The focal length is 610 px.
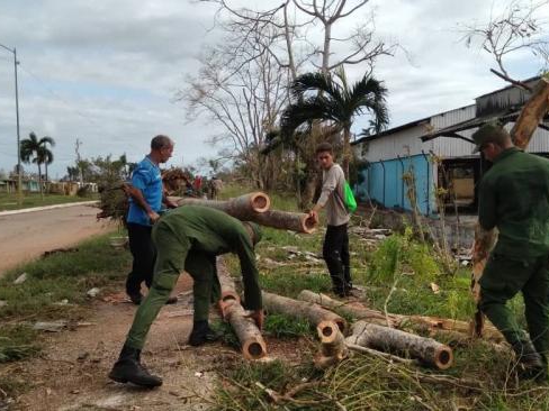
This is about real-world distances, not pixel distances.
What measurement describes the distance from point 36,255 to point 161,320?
6926mm

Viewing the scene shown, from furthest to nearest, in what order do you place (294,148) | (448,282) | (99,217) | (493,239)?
1. (294,148)
2. (99,217)
3. (448,282)
4. (493,239)

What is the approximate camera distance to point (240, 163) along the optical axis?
34972 millimetres

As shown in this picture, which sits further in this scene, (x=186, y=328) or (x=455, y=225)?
(x=455, y=225)

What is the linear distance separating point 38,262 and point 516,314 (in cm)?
712

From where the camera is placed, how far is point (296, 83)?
45.7 ft

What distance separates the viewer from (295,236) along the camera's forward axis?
43.8ft

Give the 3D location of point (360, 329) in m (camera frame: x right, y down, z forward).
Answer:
(0.66, 0.95, 4.70)

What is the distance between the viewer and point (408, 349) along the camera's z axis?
4.27m

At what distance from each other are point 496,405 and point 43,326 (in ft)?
13.6

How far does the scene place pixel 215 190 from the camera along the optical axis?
16.5 m

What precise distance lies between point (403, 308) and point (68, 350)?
3.14 meters

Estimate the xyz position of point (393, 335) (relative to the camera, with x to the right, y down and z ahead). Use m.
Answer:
(0.86, 0.94, 4.44)

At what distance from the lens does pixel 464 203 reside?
28.1m

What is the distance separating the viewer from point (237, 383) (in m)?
3.71

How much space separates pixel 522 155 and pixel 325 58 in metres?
18.2

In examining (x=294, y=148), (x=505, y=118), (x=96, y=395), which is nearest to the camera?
(x=96, y=395)

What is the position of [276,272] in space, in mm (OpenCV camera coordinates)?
(23, 919, 8400)

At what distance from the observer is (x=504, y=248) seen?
405 cm

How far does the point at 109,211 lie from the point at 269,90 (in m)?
23.4

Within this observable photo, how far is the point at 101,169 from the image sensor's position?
1454 cm

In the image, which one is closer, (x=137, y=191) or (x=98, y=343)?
(x=98, y=343)

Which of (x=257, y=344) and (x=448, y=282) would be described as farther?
(x=448, y=282)
